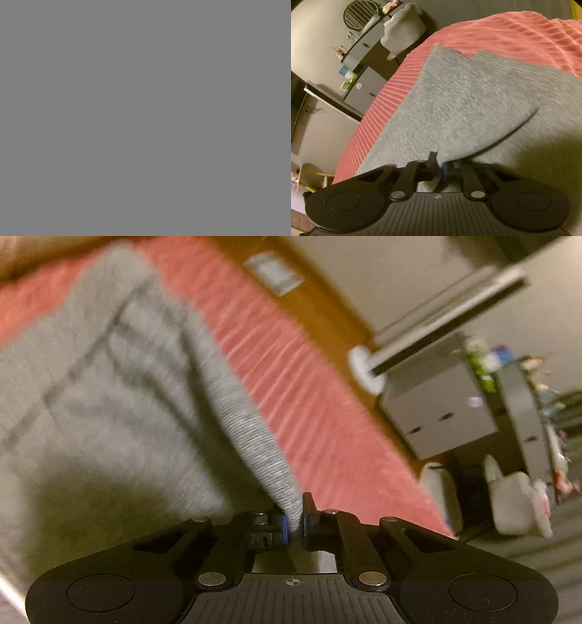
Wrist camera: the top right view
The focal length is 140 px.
Find the depth of the grey chair seen at 404,30. Report lengths in cm. Format: JSON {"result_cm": 90.5}
Find the depth of point 528,78. Report lengths in cm. Format: JSON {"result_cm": 13.6}
How much farther into the scene does point 334,131 lie than point 343,51 in cm? Format: JSON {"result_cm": 29.2}
Estimate depth: point 542,164. Report lengths in cm. Format: JSON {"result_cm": 9.3}
